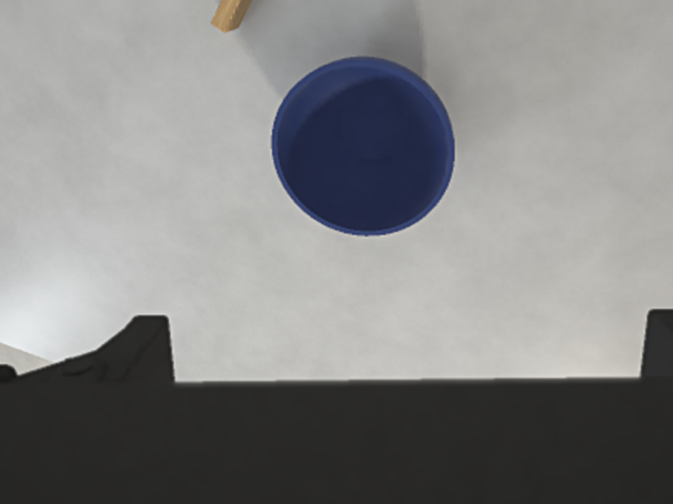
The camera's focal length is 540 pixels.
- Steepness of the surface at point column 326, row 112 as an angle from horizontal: 41°
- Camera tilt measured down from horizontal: 57°
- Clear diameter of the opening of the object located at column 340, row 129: 0.134 meters
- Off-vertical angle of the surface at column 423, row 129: 48°
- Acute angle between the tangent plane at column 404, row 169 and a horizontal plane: 42°
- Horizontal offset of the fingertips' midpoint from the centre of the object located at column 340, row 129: 0.101 meters
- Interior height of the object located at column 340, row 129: 0.068 meters
